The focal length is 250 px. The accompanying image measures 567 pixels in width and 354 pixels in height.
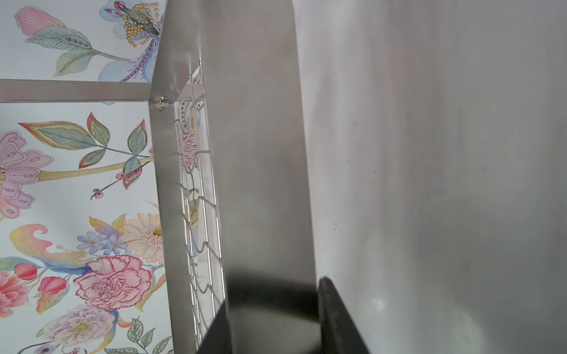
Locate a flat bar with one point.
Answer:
[252,133]

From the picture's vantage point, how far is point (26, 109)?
31.8 cm

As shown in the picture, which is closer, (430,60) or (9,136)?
(430,60)

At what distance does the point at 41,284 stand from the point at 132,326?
23.3 centimetres

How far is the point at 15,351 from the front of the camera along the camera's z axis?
50.2cm

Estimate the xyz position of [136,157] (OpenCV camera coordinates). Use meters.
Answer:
(-0.251, -0.032, 0.419)

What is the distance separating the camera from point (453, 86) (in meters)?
0.078

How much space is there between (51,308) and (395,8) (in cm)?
69.5

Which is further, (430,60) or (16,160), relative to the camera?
(16,160)

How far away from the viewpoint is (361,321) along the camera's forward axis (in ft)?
0.434

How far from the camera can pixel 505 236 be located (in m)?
0.075

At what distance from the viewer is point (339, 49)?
0.371 feet

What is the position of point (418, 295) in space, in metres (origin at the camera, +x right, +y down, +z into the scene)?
(0.052, 0.042, 0.103)

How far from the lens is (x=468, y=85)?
0.243 feet

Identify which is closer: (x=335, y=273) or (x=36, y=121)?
(x=335, y=273)

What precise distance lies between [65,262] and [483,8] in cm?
62.4

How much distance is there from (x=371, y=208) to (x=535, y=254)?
0.174ft

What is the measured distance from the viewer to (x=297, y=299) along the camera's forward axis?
0.212 feet
